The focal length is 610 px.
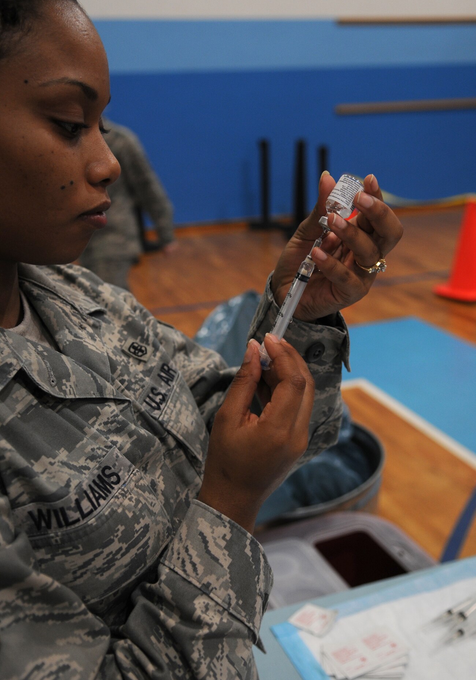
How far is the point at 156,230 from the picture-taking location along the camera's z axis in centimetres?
352

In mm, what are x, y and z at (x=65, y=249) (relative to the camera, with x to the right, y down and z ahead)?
(-186, -97, 655)

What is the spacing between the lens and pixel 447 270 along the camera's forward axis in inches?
190

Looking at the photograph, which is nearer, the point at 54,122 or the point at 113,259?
the point at 54,122

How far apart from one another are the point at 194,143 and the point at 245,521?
5916 millimetres

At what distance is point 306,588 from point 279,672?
47cm

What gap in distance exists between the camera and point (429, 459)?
7.78ft

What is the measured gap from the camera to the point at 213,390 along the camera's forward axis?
94 cm

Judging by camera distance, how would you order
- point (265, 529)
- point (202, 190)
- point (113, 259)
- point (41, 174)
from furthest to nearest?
1. point (202, 190)
2. point (113, 259)
3. point (265, 529)
4. point (41, 174)

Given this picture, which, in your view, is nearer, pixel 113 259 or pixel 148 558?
pixel 148 558

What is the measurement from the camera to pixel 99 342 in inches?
30.1

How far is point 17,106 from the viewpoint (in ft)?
1.86

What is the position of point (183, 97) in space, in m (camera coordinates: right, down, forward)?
(-0.53, -2.36, 5.93)

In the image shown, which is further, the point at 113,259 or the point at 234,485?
the point at 113,259

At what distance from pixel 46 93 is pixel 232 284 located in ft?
13.1

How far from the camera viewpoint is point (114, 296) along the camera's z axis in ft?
2.90

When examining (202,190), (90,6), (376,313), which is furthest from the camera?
(202,190)

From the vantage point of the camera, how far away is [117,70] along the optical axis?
5.57 m

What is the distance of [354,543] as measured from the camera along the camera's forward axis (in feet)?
5.32

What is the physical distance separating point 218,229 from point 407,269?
228 centimetres

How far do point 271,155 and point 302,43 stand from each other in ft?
3.67

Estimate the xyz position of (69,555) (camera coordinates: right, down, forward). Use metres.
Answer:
(-0.16, 0.21, 0.59)

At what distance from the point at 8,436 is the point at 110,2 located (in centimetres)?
566
